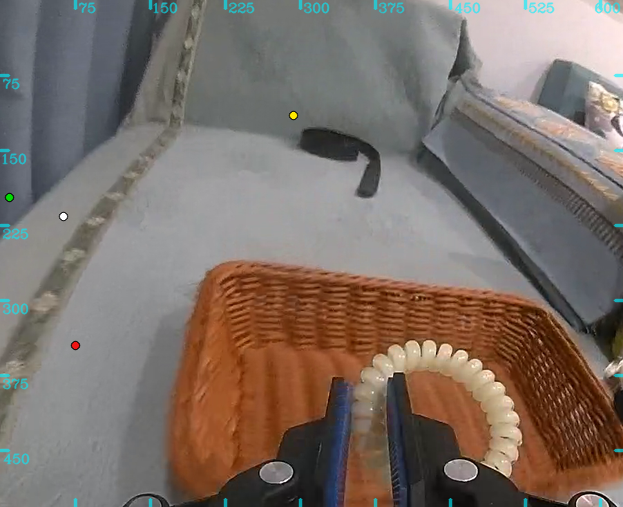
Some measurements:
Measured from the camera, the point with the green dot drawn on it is 527 mm away.
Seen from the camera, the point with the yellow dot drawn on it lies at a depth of 1004 mm.
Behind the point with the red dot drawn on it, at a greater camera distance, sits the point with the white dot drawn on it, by 184 mm.
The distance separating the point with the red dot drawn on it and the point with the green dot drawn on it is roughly 395 mm.
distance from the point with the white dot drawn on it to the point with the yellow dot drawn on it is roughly 657 mm
